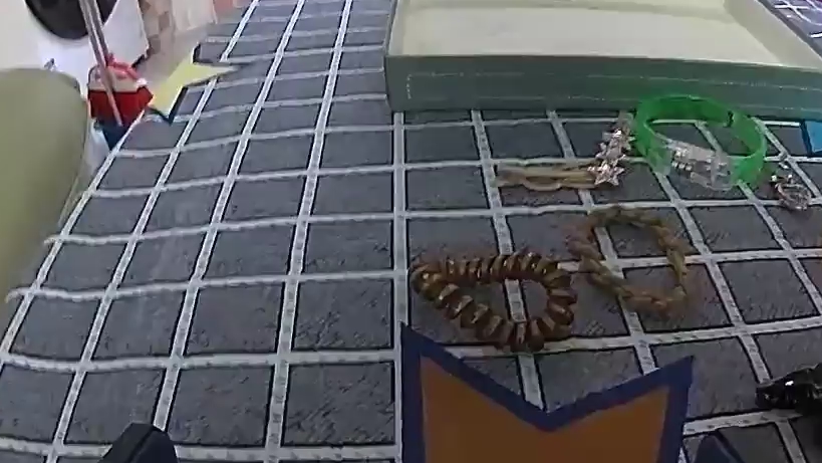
Operator: If the camera's axes are x right, y down, z forward, what are the coordinates of the brown coil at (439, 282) relative to the camera, in cm?
Robot: [0.3, 1.1, 21.7]
Operator: Using a camera-centered coordinate system with x right, y down, z forward, where is the black hair clip, in cm?
Robot: [12.9, 4.7, 17.4]
